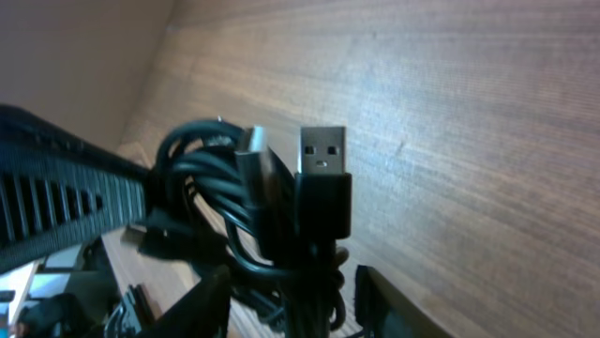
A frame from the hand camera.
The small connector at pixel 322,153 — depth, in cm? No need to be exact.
About 8 cm

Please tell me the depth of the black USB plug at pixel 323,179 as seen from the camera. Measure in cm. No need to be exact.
About 8 cm

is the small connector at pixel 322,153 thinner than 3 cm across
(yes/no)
Yes

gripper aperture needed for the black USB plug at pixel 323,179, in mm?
About 15 mm

